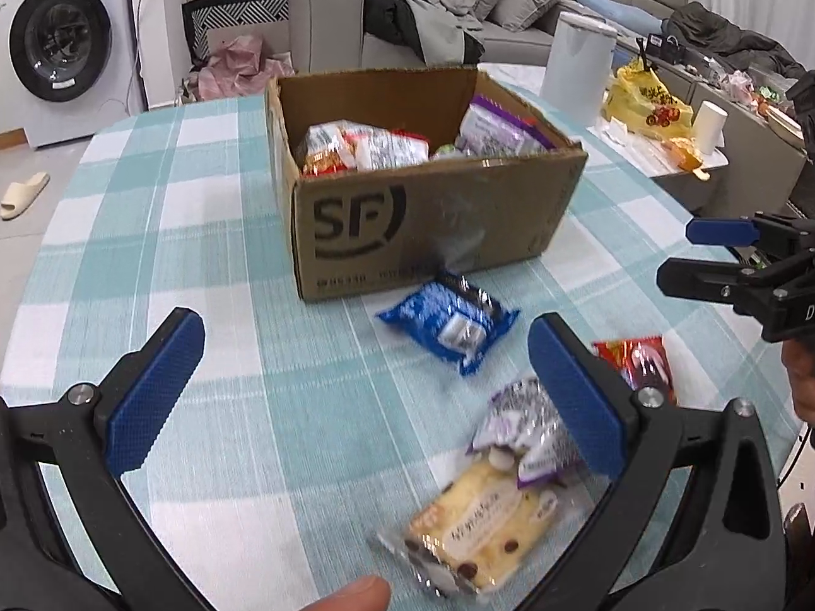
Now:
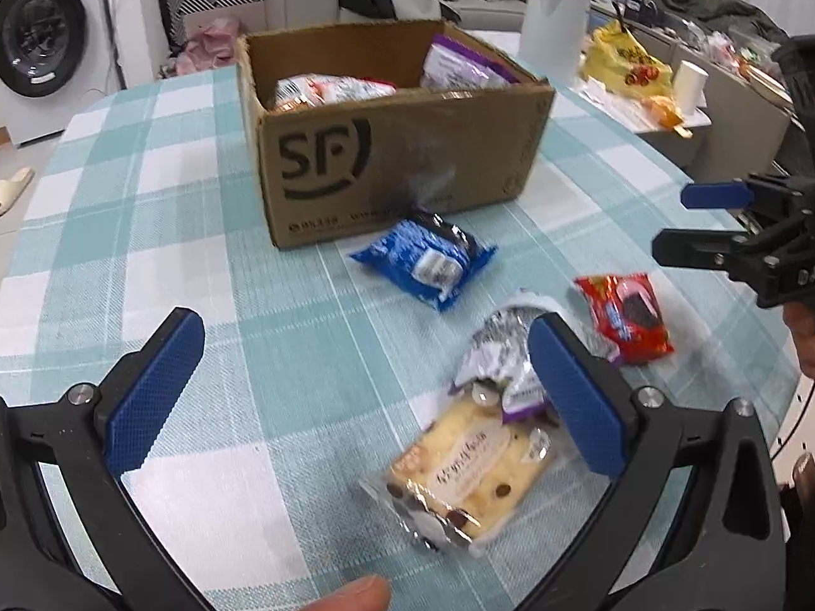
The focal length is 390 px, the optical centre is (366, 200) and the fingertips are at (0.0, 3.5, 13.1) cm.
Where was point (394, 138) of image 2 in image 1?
[428, 203]
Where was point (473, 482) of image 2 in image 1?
[484, 538]
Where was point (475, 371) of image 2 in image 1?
[494, 436]
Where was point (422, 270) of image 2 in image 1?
[448, 336]
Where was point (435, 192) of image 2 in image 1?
[463, 253]
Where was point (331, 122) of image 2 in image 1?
[368, 189]
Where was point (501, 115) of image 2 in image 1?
[533, 180]
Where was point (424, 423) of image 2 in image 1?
[441, 483]
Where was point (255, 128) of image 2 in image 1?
[288, 185]
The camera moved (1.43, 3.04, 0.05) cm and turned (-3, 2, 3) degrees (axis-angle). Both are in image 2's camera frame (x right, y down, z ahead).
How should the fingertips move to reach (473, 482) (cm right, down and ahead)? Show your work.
In image 1: (484, 538)
Lens distortion: too large to triangulate
Depth ~ 16.0 cm
Right of the camera ~ 5.6 cm
Down from the camera ~ 14.9 cm
Offset = (right, down, depth) - fingertips = (5.6, 14.9, 16.0) - (0.0, 3.5, 13.1) = (5.6, 11.4, 2.9) cm
Would the fingertips close on that exact spot? no
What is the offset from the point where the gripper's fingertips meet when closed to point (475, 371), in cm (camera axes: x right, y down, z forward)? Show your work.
In image 1: (494, 436)
Lens distortion: too large to triangulate
Depth ~ 20.5 cm
Right of the camera ~ 6.4 cm
Down from the camera ~ 10.0 cm
Offset = (right, down, depth) - fingertips = (6.4, 10.0, 20.5) - (0.0, 3.5, 13.1) = (6.4, 6.5, 7.4) cm
Would the fingertips close on that exact spot? no
